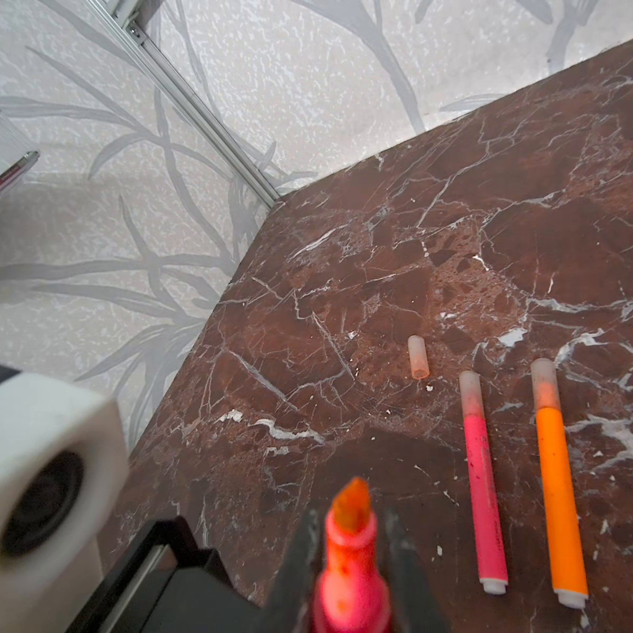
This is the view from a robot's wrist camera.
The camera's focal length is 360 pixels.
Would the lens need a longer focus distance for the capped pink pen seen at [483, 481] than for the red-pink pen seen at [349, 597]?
yes
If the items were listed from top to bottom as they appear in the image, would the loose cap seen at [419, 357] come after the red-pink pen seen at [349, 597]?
no
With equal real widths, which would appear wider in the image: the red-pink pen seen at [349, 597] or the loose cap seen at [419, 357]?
the red-pink pen
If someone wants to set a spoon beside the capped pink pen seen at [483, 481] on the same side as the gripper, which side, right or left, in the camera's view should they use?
left
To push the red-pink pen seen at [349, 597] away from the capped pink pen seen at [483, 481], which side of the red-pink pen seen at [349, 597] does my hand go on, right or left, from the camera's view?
right
